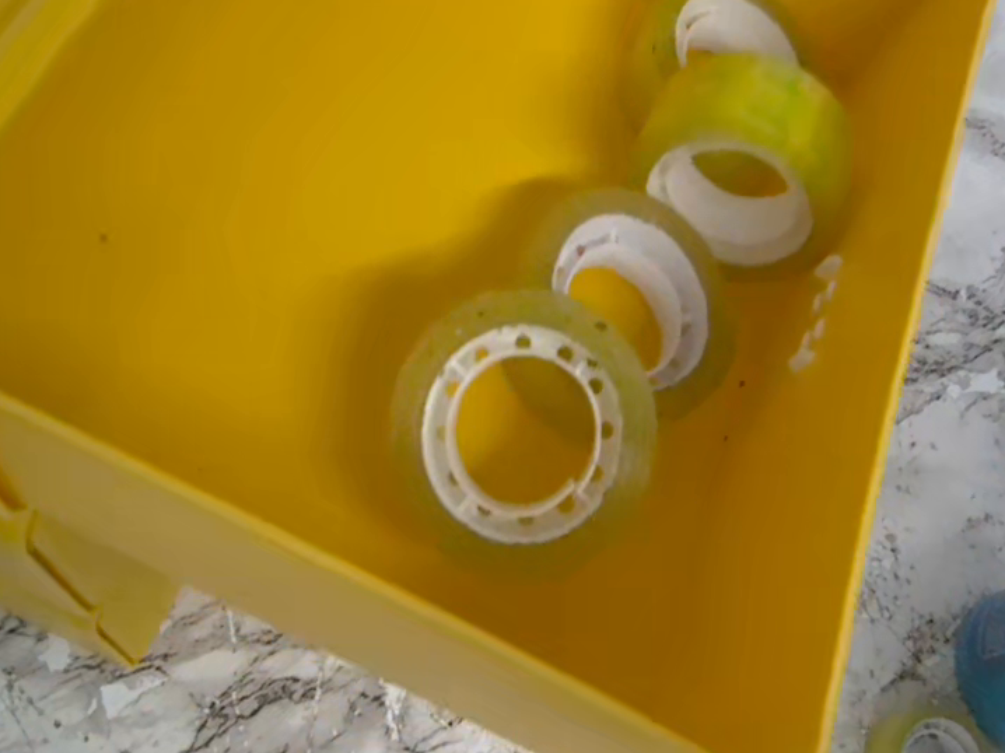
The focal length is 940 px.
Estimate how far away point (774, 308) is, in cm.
20.8
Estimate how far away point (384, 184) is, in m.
0.196
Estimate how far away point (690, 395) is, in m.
0.197
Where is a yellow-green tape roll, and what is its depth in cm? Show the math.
Location: (735, 107)
Opposite edges: (637, 162), (848, 162)
Apparent size = 848 - 637 = 211 px
True size ≈ 4.3 cm
Depth = focal length * true size / apparent size = 940 * 4.3 / 211 = 19.2 cm
